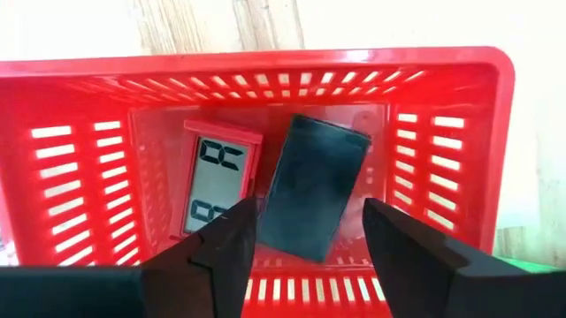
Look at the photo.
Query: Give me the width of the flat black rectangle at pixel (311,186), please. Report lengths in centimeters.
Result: It measures about 3.4 cm.
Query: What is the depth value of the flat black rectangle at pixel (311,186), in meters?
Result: Depth: 0.125 m.
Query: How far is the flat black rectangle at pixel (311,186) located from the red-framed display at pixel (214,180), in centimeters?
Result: I'd say 4.4 cm.
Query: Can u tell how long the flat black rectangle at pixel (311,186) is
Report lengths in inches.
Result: Approximately 2.4 in.
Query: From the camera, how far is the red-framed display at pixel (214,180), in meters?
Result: Depth: 0.130 m.
